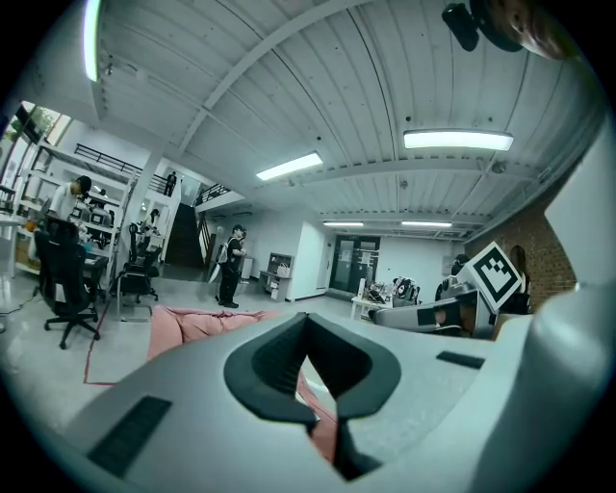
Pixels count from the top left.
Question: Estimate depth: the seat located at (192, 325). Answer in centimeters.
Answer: roughly 49.1 centimeters

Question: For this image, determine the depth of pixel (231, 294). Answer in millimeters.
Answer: roughly 2669 millimeters

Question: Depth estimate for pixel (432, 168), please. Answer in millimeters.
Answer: roughly 1543 millimeters

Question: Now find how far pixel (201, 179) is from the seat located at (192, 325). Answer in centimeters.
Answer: roughly 586.4 centimeters

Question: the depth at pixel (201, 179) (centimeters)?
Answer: roughly 443.2 centimeters

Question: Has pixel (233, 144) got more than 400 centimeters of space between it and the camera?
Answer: no

